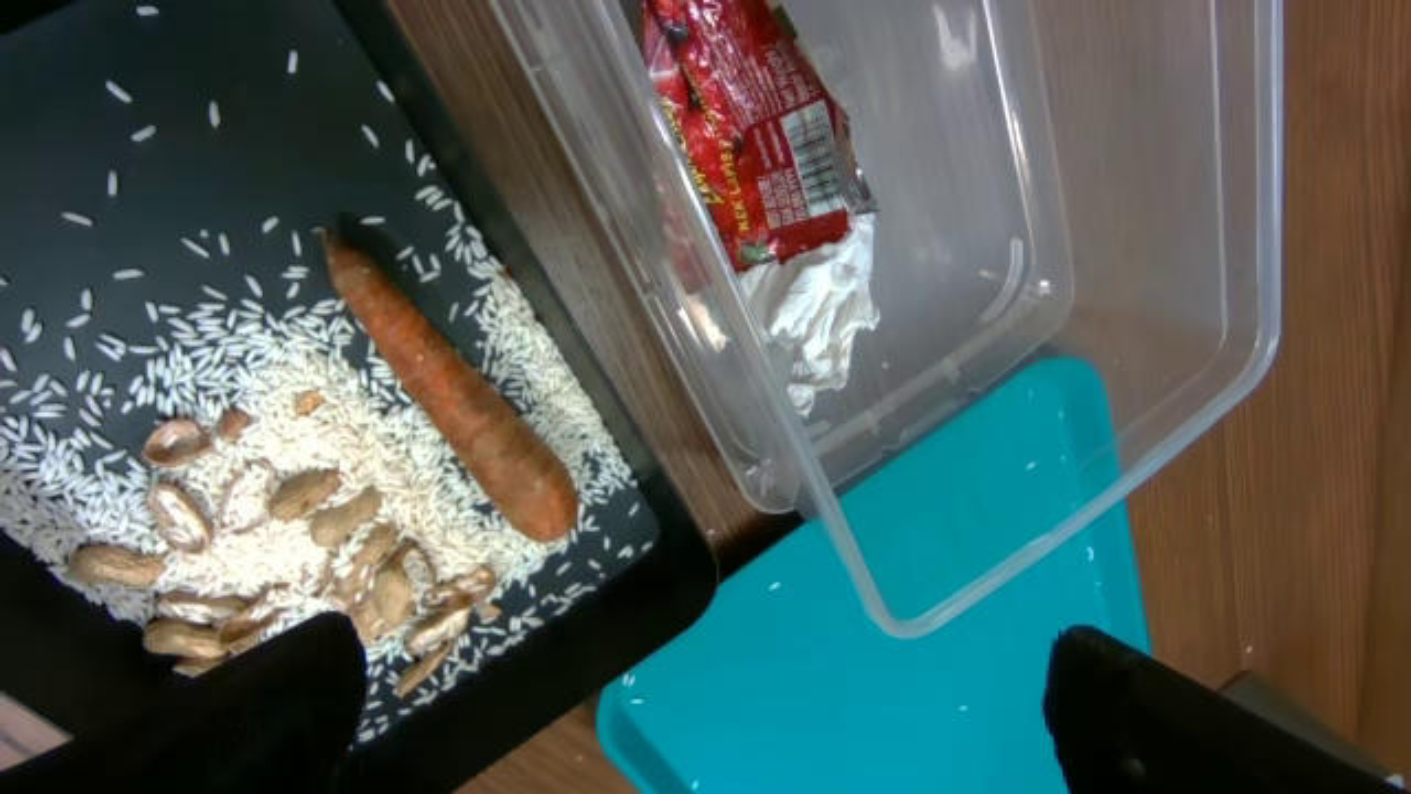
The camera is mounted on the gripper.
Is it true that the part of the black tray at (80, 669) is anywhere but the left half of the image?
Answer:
no
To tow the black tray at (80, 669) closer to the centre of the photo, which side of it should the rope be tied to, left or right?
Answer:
right
